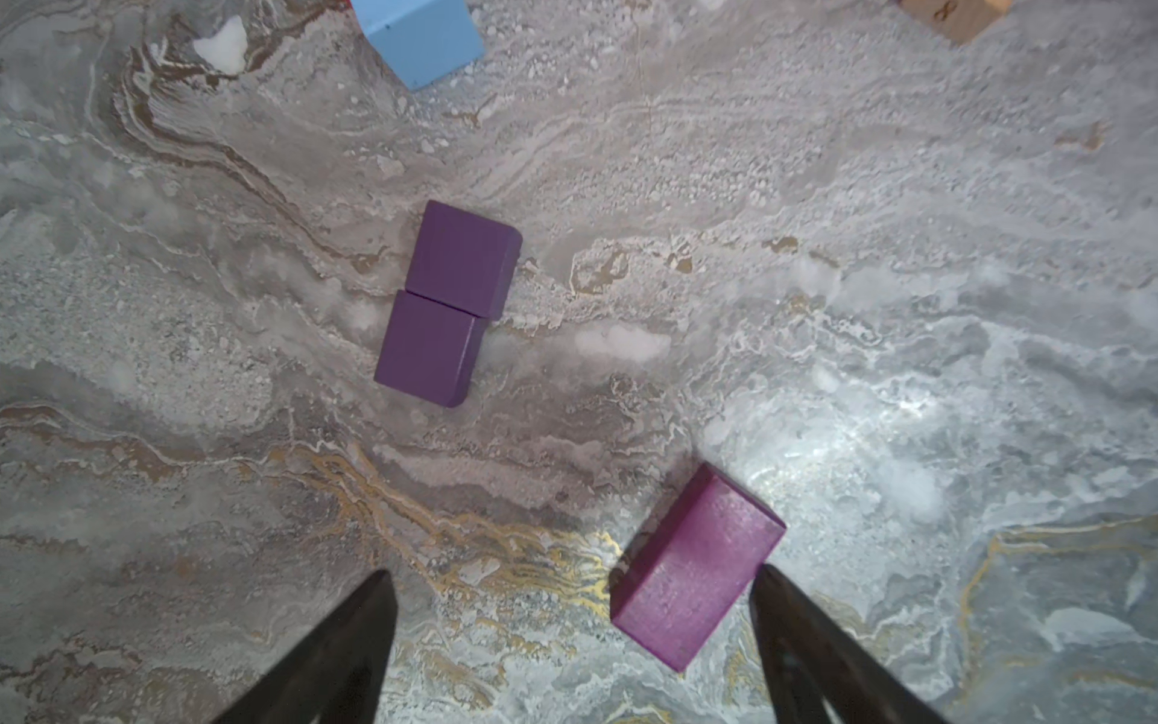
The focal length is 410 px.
[request] Next: overall length of the purple brick at column 709, row 546. I need it in cm. Tell me briefly.
[reply] Estimated 5.9 centimeters.
[request] What's the range from the camera to the light-blue wooden cube? I need it in cm. Answer in a sentence.
[reply] The camera is 12.5 centimeters from the light-blue wooden cube.
[request] What distance is the purple brick at column 709, row 546 from the camera at? I need it in cm. Tell me briefly.
[reply] Estimated at 13.1 centimeters.
